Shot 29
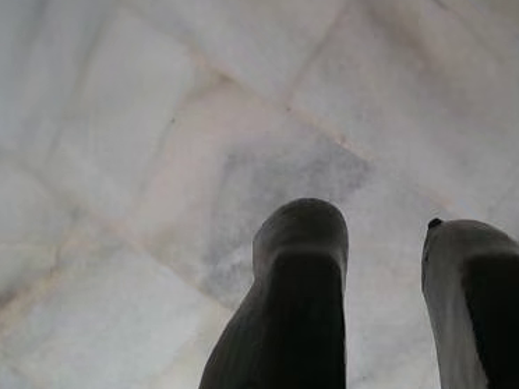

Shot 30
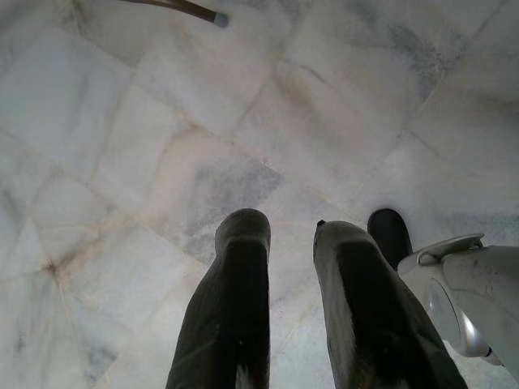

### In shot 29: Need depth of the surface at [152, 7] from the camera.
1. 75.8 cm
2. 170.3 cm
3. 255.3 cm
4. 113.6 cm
1.

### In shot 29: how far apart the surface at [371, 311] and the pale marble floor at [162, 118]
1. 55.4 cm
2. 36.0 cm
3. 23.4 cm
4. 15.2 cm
2.

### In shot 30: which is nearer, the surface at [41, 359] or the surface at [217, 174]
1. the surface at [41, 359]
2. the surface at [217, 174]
2.

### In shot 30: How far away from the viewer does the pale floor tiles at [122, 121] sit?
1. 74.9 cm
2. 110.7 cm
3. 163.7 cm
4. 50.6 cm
1.

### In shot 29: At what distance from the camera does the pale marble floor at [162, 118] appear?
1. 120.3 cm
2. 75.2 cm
2.

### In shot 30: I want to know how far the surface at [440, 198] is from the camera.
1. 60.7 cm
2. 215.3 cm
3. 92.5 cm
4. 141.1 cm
1.

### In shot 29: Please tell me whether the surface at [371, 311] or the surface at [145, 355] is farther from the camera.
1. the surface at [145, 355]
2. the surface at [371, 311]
1.

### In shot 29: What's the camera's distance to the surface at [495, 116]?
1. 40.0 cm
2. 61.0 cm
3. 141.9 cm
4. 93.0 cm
2.

